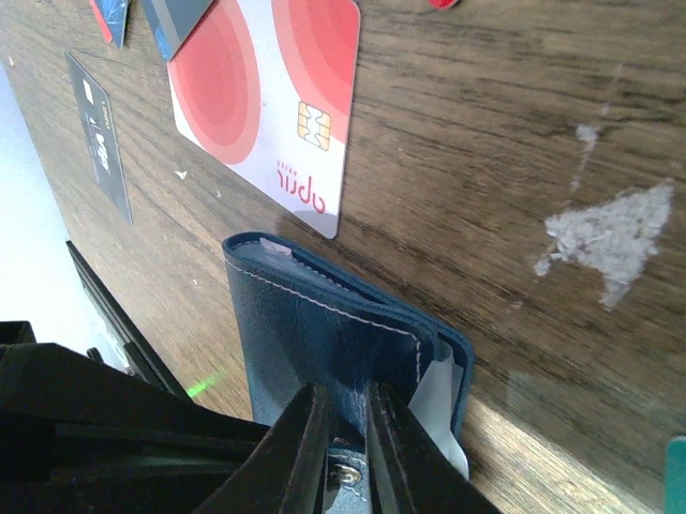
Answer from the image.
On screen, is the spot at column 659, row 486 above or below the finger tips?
below
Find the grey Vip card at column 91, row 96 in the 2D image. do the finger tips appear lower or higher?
lower
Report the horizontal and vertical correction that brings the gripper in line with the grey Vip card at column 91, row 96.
left: 0.133 metres, then up: 0.056 metres
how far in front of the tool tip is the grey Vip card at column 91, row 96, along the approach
0.157 metres
